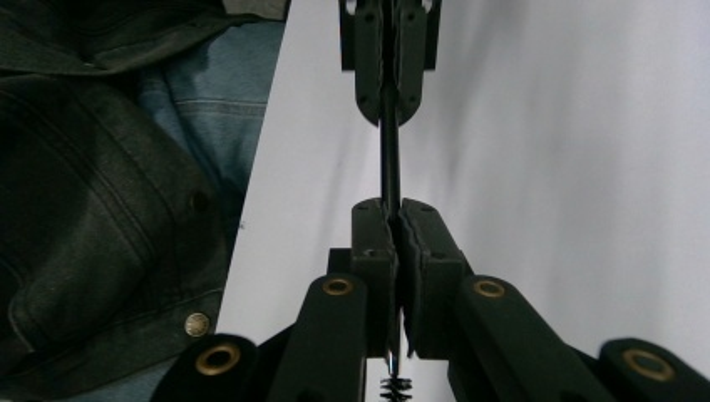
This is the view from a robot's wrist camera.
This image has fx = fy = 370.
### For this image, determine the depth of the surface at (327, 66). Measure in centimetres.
19.6 centimetres, roughly.

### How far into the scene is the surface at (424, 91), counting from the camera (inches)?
Around 7.4 inches.

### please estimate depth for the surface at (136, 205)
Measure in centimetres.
The surface at (136, 205) sits about 24.6 centimetres away.

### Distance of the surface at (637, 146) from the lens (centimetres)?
16.8 centimetres or so.

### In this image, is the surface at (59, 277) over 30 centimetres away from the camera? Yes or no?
no

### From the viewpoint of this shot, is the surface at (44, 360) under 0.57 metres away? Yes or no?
yes

